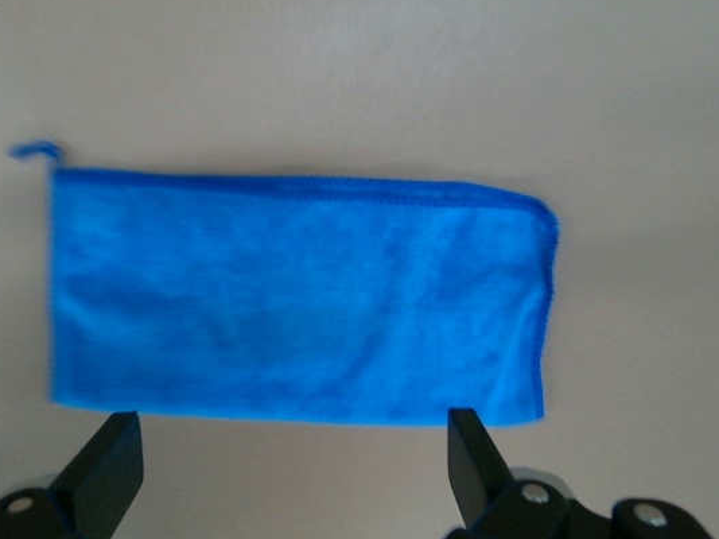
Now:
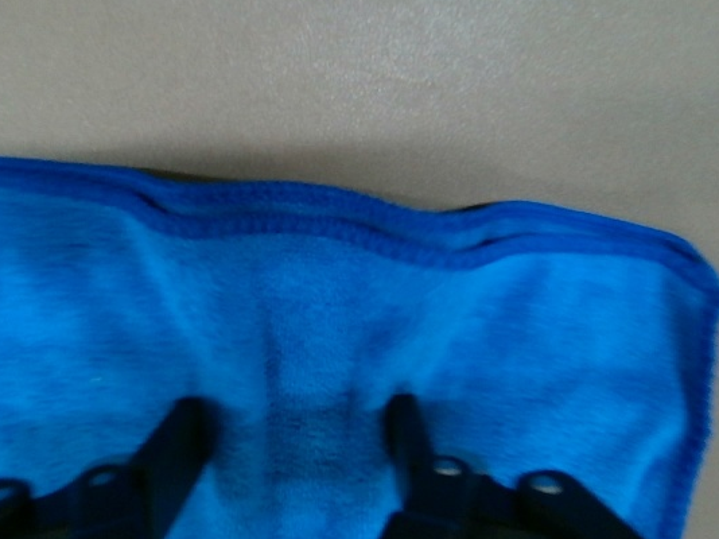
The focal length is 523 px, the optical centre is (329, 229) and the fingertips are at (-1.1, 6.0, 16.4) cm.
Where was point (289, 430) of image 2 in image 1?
[345, 297]
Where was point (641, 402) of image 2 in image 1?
[523, 279]
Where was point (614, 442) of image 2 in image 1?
[511, 299]
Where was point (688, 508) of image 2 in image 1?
[545, 337]
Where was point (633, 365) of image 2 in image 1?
[519, 262]
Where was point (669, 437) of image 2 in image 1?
[537, 296]
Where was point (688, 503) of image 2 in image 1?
[545, 334]
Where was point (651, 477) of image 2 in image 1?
[529, 317]
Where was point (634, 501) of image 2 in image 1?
[522, 331]
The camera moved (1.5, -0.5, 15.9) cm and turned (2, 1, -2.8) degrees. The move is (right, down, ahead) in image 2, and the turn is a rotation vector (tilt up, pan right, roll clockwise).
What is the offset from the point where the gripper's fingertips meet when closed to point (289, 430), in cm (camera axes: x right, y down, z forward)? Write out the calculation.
Same point in image 1: (345, 297)
Lens distortion: small
Without the rotation = (345, 297) rotated by (-2, -1, 2.8) degrees = (332, 316)
Shift in y = 316 - 430 = -114 px
Pixels from centre = 316 - 229 = 87 px
Depth = (focal length · move down - pixels from centre · move ahead) / shift = (523 · (-0.5) - 87 · 15.9) / (-114) = (-261.5 - 1383.3) / (-114) = -1644.8 / (-114) = 14.4 cm
Right of the camera = (x - centre x) · depth / focal length = (289 - 329) · 14.4 / 523 = -1.1 cm
Down from the camera = (y - centre y) · depth / focal length = (430 - 229) · 14.4 / 523 = 5.5 cm
Offset = (right, down, depth) - fingertips = (-1.1, 5.5, 14.4) - (-1.1, 6.0, 16.4) = (0.0, -0.5, -2.0) cm
Would the fingertips close on that exact spot? yes
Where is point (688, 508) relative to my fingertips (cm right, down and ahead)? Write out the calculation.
Same point in image 1: (545, 337)
Lens distortion: small
Without the rotation = (545, 337) rotated by (-2, -1, 2.8) degrees = (530, 366)
Shift in x = 530 - 688 = -158 px
Pixels from centre = 530 - 329 = 201 px
Depth = (focal length · move right - pixels from centre · move ahead) / shift = (523 · 1.5 - 201 · 15.9) / (-158) = (784.5 - 3195.9) / (-158) = -2411.4 / (-158) = 15.3 cm
Right of the camera ≈ 10.6 cm
Down from the camera ≈ 8.3 cm
Offset = (right, down, depth) - fingertips = (10.6, 8.3, 15.3) - (-1.1, 6.0, 16.4) = (11.7, 2.3, -1.1) cm
Would the fingertips close on that exact spot? no
